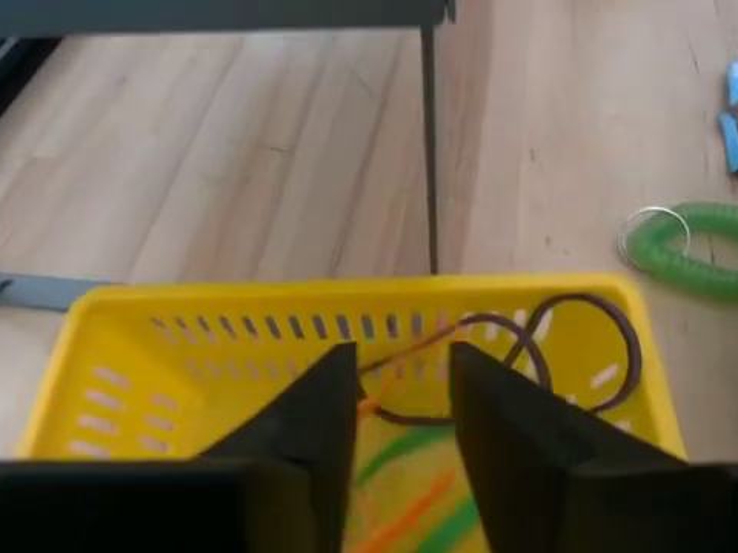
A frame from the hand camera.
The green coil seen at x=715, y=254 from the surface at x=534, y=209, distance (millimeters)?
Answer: 67 millimeters.
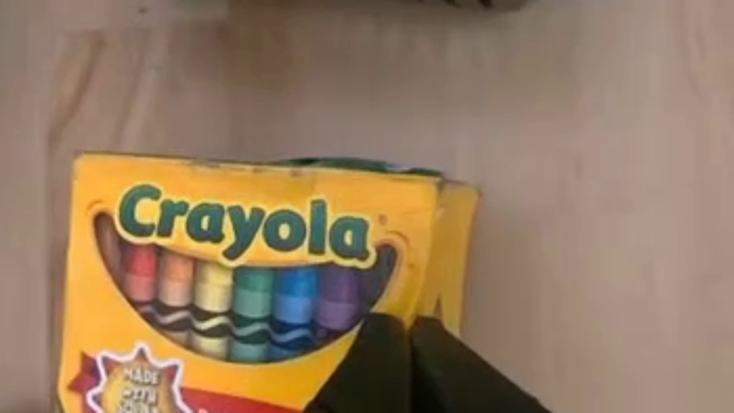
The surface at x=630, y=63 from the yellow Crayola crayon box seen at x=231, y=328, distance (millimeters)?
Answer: 95 millimeters.
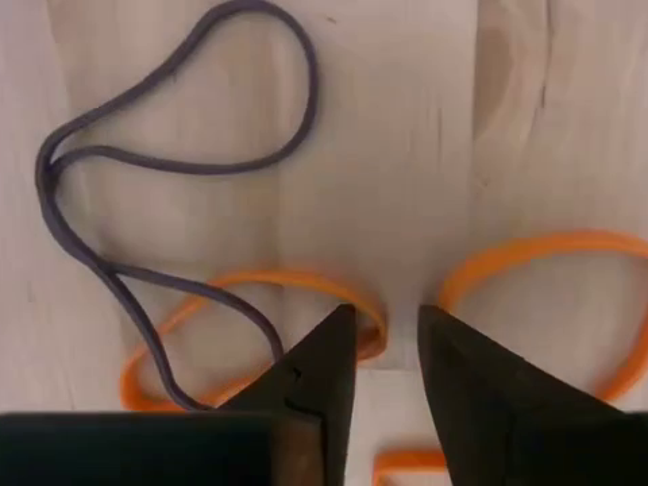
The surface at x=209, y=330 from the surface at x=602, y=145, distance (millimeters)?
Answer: 89 millimeters.
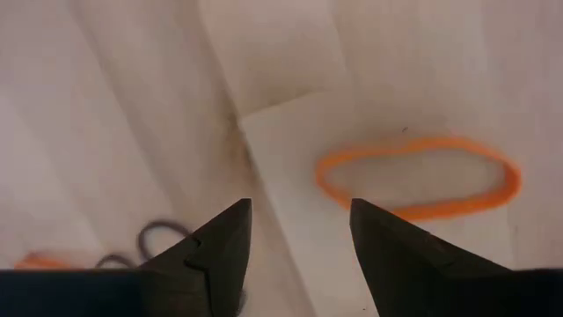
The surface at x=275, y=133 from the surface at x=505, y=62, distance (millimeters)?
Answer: 85 millimeters.
